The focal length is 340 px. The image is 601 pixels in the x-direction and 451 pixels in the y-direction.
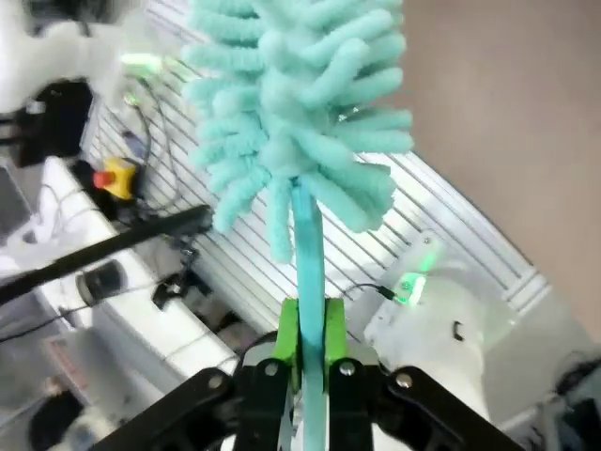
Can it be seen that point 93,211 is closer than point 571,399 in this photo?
Yes

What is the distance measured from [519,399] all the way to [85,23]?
199.9 cm

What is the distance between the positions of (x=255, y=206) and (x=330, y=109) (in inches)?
21.58

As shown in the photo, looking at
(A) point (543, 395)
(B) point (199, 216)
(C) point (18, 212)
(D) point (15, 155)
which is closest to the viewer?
(B) point (199, 216)

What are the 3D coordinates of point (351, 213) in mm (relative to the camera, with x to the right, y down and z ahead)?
(15, -5, 95)

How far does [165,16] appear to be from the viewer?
613 mm

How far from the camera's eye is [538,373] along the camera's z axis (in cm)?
113.9

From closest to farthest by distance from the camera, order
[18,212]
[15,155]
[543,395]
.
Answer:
1. [543,395]
2. [15,155]
3. [18,212]

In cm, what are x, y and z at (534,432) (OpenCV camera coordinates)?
(118.7, 101.7, 120.0)

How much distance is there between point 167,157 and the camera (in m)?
0.688

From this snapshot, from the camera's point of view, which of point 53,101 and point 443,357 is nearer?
point 443,357

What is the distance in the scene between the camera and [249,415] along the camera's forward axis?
0.081 meters

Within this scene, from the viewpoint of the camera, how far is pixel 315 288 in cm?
11.7

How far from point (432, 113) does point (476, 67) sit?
0.249 ft

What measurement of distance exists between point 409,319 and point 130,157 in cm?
68.8

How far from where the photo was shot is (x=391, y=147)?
96 mm

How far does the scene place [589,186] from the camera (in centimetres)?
28.6

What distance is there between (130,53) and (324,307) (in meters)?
0.677

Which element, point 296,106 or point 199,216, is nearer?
point 296,106

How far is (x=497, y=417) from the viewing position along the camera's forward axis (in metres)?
1.273

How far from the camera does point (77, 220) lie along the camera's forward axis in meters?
0.711

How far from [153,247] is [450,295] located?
0.608 metres

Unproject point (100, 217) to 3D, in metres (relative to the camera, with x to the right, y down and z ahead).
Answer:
(-0.461, -0.032, 0.696)
